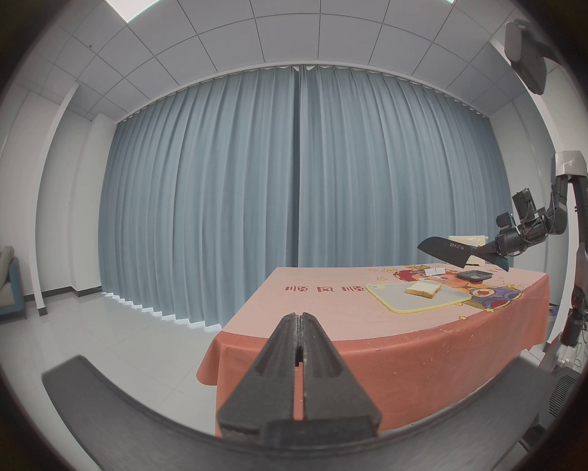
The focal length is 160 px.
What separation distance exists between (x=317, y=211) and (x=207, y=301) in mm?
1282

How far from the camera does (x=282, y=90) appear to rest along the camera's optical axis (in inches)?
50.93

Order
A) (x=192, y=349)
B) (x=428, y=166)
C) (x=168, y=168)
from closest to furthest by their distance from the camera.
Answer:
(x=192, y=349) → (x=428, y=166) → (x=168, y=168)

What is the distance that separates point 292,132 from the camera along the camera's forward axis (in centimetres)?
126.3

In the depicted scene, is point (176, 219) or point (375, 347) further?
point (176, 219)

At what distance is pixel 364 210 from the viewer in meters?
1.25

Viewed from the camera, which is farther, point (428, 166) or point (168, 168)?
point (168, 168)

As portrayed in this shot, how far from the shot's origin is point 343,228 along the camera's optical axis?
128.3 centimetres

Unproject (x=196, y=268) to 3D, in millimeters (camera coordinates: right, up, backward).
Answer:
(-905, -313, -1332)

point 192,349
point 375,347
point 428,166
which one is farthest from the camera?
point 428,166

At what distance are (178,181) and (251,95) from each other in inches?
46.04

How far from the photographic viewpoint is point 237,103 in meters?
1.30

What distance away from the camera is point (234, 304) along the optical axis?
1.32m

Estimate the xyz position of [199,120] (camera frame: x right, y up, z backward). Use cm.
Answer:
(-101.0, 122.1, -133.1)

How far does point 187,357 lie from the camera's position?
0.87 metres

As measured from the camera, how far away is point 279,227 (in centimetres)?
126.6

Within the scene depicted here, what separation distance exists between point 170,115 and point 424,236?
3.12m

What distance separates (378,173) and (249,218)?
1187 mm

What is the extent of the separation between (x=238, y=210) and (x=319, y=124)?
1.07m

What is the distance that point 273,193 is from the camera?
1.28m

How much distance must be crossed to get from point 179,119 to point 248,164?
3.979ft

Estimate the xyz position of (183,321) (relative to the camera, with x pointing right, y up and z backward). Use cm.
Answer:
(-114.7, -91.3, -133.4)
